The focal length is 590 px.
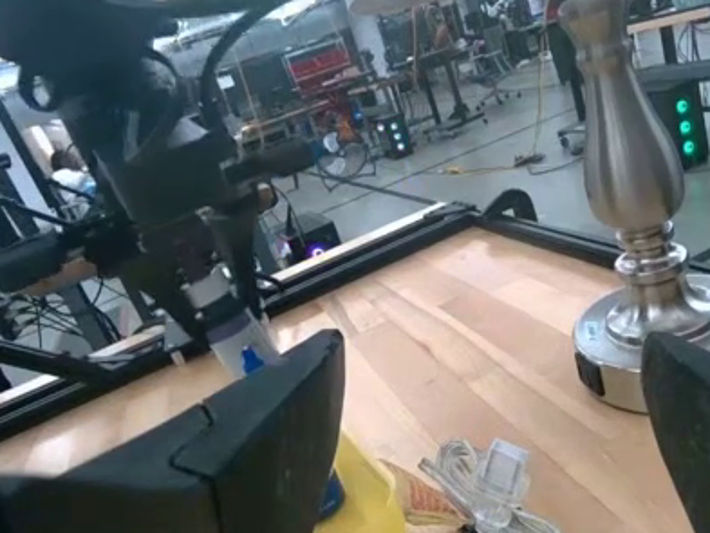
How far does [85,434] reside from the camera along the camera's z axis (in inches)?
25.63

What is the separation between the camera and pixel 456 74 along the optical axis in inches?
176.10

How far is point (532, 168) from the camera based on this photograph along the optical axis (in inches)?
137.62

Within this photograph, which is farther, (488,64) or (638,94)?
(488,64)

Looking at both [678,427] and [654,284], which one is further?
[654,284]

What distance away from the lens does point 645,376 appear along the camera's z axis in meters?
0.100

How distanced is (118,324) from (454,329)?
1.802 metres

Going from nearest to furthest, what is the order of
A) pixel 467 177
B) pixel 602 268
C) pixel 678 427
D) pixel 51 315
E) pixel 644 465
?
pixel 678 427 → pixel 644 465 → pixel 602 268 → pixel 51 315 → pixel 467 177

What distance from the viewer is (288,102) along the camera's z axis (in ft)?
14.296

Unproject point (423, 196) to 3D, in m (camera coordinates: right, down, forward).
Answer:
(0.426, -0.427, 3.529)

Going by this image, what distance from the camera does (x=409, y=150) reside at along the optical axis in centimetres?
444.0

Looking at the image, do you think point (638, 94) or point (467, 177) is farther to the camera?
point (467, 177)

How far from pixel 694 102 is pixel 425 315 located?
2.923m

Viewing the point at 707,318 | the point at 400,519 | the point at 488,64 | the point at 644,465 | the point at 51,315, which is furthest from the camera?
the point at 488,64

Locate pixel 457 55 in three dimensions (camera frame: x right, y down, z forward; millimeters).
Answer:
(805, -1638, 4468)

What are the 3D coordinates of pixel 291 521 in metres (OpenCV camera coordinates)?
(-0.008, 0.035, 0.081)

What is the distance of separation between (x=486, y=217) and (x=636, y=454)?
1.591ft

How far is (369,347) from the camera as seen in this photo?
1.936 feet

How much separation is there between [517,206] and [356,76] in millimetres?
3871

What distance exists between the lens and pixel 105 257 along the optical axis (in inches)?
13.54

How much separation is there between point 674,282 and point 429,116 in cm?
441.0

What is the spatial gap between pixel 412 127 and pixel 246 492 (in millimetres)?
4701

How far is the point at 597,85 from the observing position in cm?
33.3
